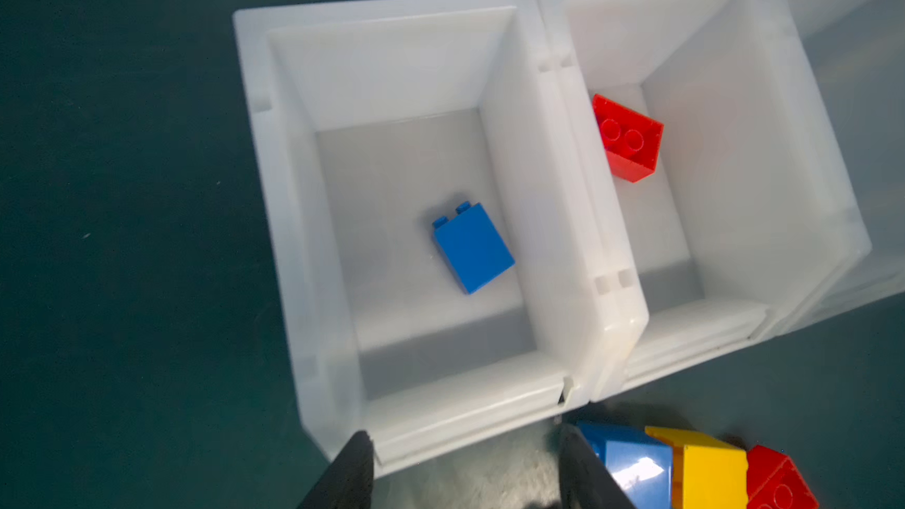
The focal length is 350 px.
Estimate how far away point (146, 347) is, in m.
0.175
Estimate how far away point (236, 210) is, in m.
0.191
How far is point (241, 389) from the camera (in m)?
0.180
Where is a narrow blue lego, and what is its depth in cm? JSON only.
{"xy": [472, 245], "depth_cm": 19.3}
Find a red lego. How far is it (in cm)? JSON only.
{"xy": [632, 132], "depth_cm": 21.3}
